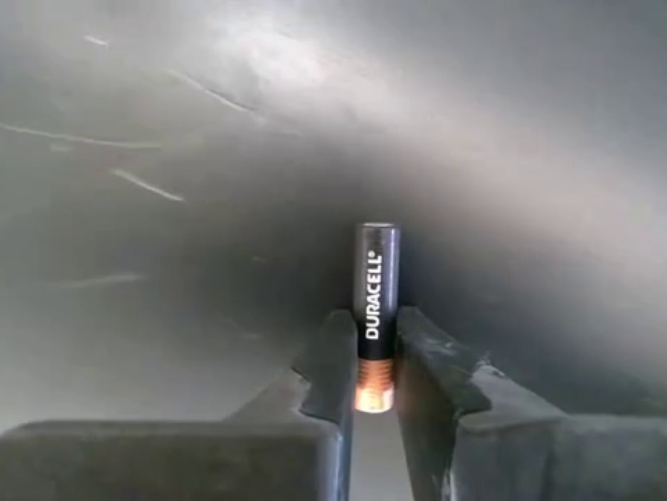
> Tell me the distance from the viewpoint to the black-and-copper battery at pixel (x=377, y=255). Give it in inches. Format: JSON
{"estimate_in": 4.0}
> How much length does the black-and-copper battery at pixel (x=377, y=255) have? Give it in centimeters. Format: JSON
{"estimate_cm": 4.3}
